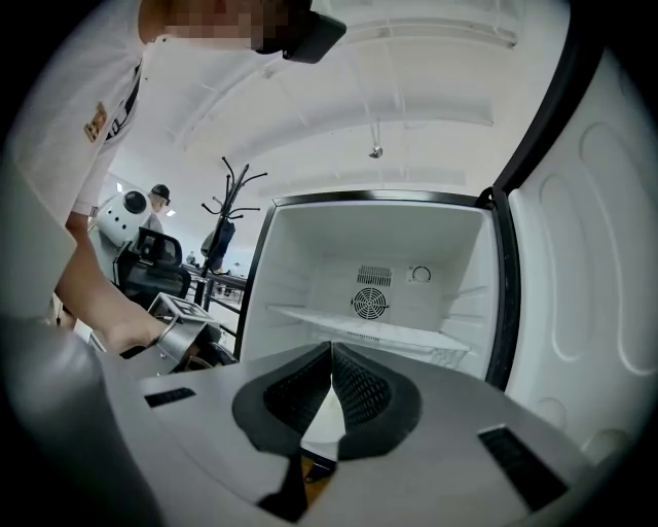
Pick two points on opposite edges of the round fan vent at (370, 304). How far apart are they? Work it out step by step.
Actual size: about 8.6 cm
Edge pixels: (358, 292), (381, 314)
Apparent size = sqrt((381 - 358)^2 + (314 - 292)^2) = 32 px
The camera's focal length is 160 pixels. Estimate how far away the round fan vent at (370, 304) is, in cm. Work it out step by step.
Distance = focal length * actual size / apparent size = 160 * 8.6 / 32 = 43.0 cm
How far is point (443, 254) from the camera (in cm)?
33.9
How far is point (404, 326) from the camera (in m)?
0.36
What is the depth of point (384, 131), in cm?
221.9
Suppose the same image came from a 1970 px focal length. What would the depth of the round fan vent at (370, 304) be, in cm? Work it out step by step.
Distance = focal length * actual size / apparent size = 1970 * 8.6 / 32 = 529.4 cm
